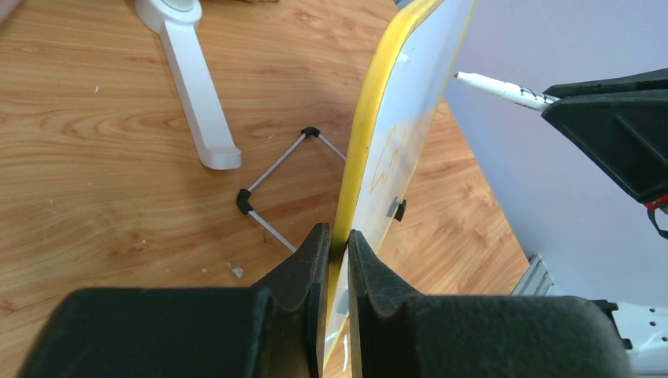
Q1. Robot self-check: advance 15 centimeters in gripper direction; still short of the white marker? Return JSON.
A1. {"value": false}

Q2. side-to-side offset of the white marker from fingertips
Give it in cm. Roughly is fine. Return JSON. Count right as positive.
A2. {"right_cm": 11}

